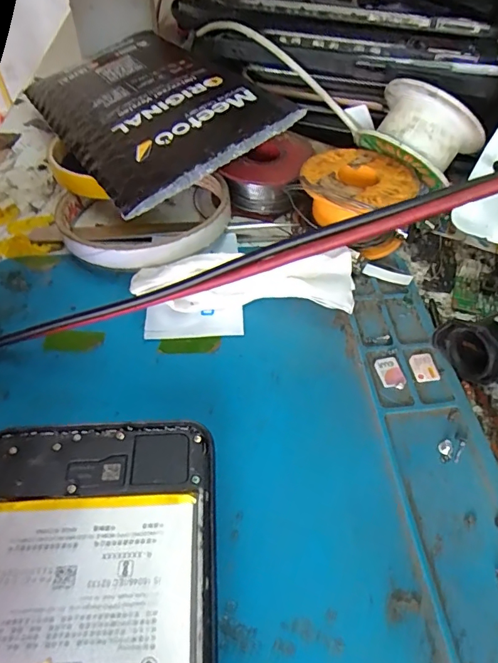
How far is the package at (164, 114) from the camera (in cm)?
24.8
